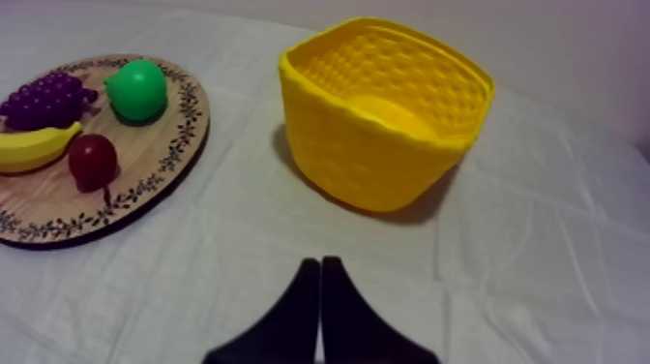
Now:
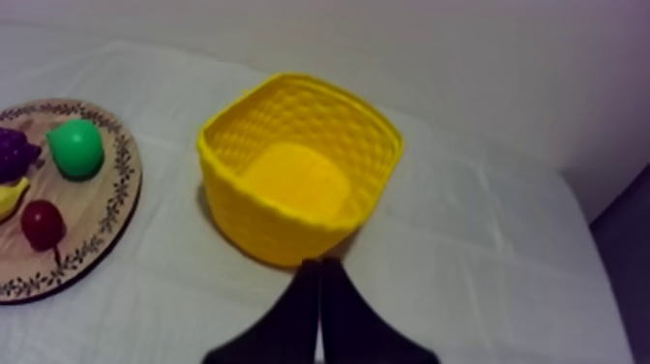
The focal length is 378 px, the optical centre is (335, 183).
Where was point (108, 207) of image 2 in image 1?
[171, 147]
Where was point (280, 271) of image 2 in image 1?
[370, 218]
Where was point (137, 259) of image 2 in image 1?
[202, 202]
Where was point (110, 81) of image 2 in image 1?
[173, 42]
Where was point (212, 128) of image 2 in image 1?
[295, 54]
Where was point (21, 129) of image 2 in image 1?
[77, 77]
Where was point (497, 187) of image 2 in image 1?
[579, 152]
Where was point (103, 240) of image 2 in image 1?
[162, 178]
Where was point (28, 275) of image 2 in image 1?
[70, 216]
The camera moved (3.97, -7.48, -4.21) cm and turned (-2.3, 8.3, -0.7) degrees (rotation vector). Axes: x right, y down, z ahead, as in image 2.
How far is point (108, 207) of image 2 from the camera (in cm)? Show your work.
Same point in image 1: (171, 147)
Lens distortion: too large to triangulate
Depth by eye: about 34.9 cm
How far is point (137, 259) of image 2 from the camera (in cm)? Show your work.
Same point in image 1: (202, 202)
Lens distortion: too large to triangulate
Depth by eye: about 33.8 cm
